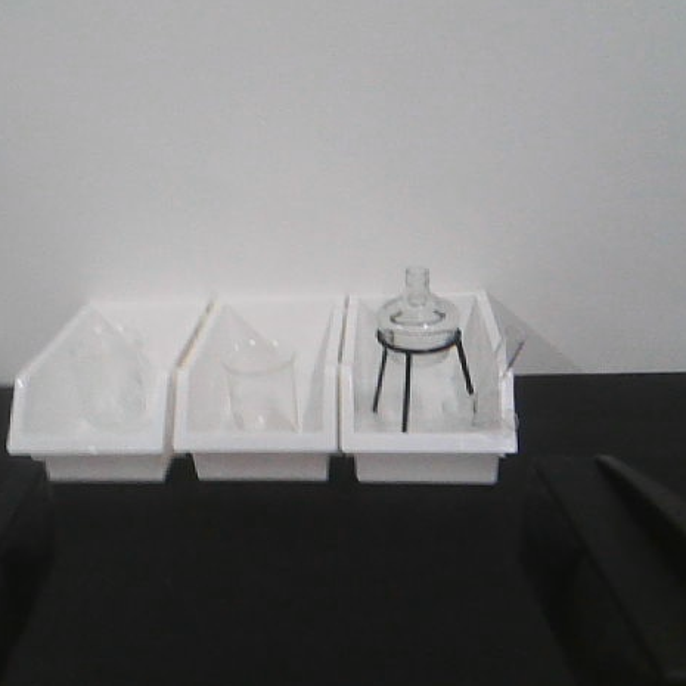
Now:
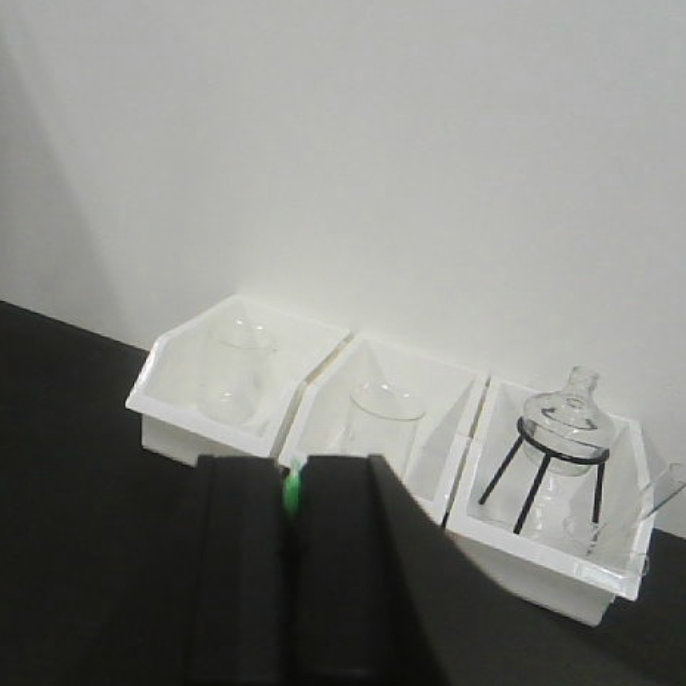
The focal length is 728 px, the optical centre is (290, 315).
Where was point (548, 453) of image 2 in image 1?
[408, 353]
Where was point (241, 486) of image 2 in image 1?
on the gripper
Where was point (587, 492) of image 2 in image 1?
[458, 369]
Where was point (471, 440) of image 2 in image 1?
[340, 365]
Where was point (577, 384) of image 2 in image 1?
[413, 283]
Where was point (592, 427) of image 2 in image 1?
[440, 315]
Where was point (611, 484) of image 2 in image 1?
[474, 355]
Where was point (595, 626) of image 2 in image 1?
[494, 484]
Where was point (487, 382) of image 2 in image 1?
[346, 303]
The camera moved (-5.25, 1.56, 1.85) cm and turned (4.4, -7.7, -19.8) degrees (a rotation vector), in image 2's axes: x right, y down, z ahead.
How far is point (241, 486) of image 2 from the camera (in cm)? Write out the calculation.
Same point in image 1: it moves with the camera, so can't triangulate
Depth ≈ 11.0 cm
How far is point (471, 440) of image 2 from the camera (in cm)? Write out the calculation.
Same point in image 1: (340, 365)
Lens distortion: small
Without the rotation = (340, 365) rotated by (-4.4, 7.7, 19.8) degrees = (408, 453)
Disparity in x = 408 − 471 = -63 px
Pixels from centre = 408 − 290 = 118 px
Depth = (focal length × move right − pixels from centre × move ahead) / disparity = (728 × (-5.25) − 118 × 1.85) / (-63) = (-3822 − 218.3) / (-63) = -4040.3 / (-63) = 64.1 cm
